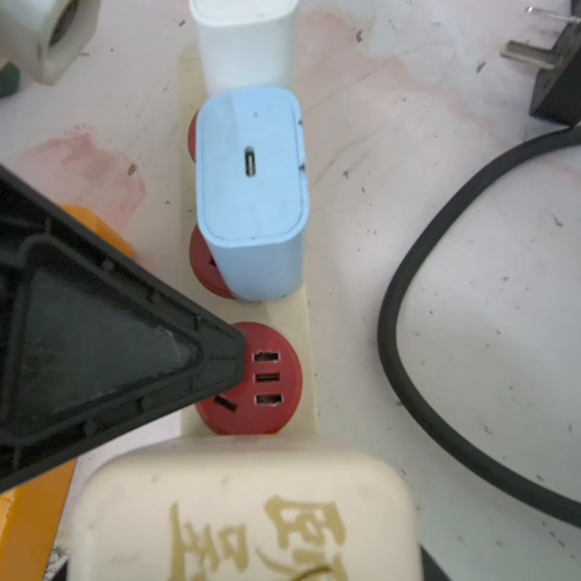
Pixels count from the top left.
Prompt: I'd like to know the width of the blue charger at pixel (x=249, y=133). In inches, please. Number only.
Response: 1.3

